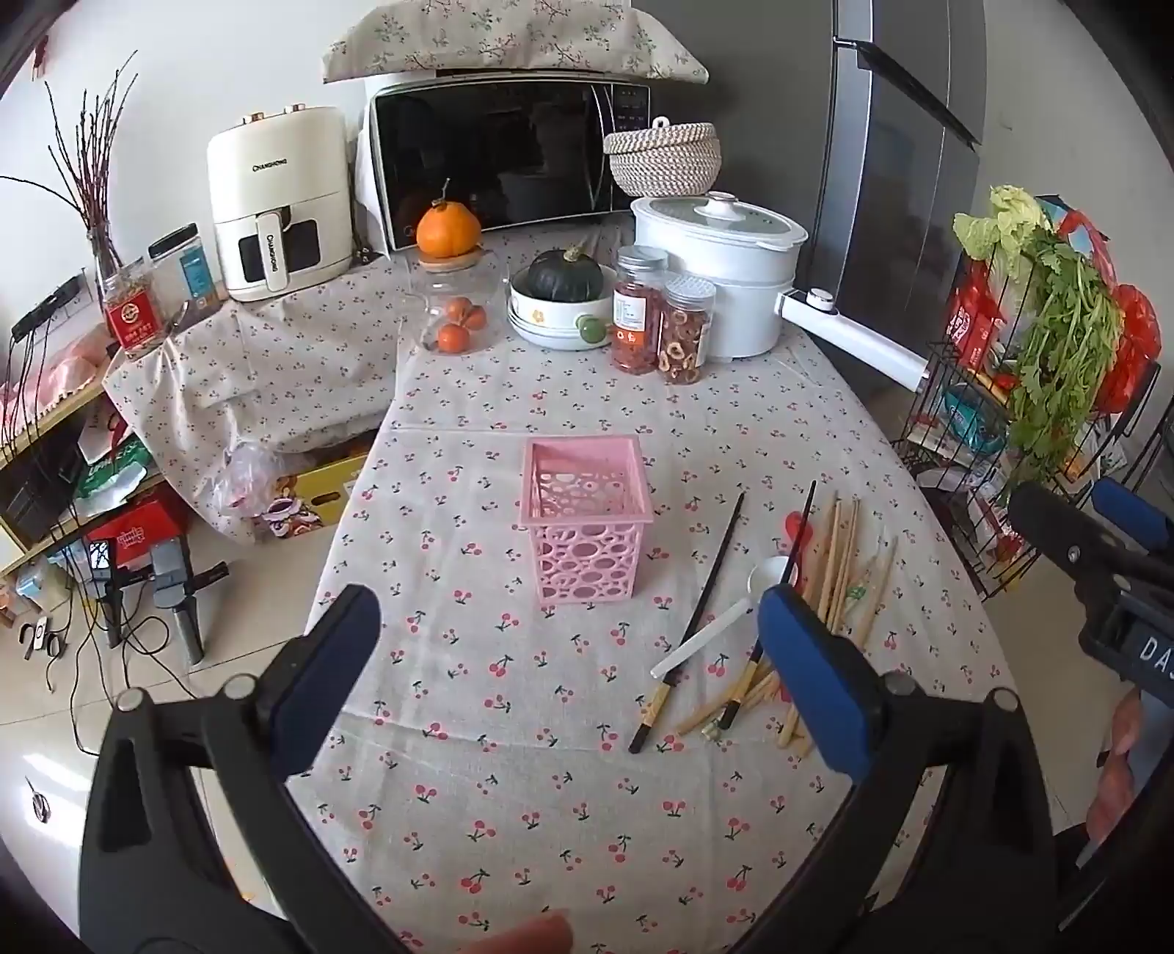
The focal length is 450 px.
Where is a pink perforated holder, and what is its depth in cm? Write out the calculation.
Location: (585, 488)
Opposite edges: (584, 438), (588, 601)
Size in pixels = sqrt((588 - 584)^2 + (601 - 438)^2) = 163 px
True size ≈ 11.7 cm
Depth = focal length * true size / size in pixels = 450 * 11.7 / 163 = 32.3 cm
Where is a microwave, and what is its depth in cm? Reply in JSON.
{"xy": [515, 144], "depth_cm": 54.9}
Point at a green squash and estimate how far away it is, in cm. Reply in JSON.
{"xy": [560, 276], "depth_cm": 53.3}
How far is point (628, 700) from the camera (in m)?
0.265
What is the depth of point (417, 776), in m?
0.221
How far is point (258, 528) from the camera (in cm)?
69.8
